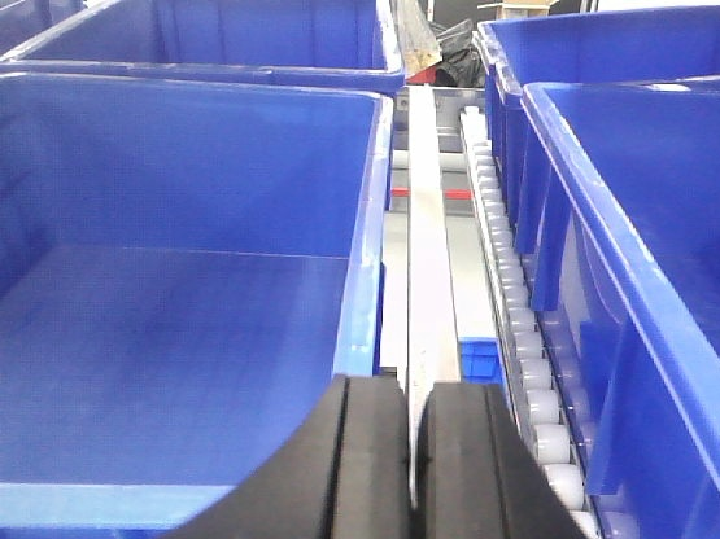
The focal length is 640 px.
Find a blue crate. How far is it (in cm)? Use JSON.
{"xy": [335, 44], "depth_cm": 103.2}
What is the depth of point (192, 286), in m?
0.55
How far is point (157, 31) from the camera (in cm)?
95.3
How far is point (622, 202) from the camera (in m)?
0.60
